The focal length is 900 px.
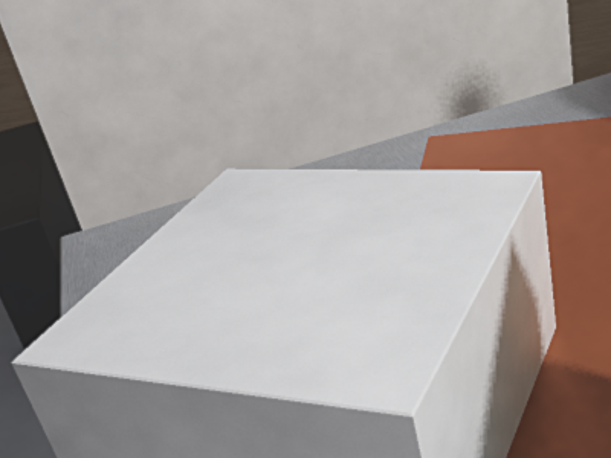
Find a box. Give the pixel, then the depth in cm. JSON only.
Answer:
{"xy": [309, 368], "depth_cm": 31.7}

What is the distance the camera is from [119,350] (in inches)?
14.01

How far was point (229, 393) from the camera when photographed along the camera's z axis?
31.7 cm

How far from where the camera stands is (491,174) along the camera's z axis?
42.0 cm

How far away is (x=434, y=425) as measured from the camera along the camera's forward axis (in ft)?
0.98

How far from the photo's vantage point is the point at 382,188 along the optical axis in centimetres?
43.2

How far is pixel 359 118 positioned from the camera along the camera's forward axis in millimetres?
945

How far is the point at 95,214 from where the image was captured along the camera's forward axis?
92.1cm
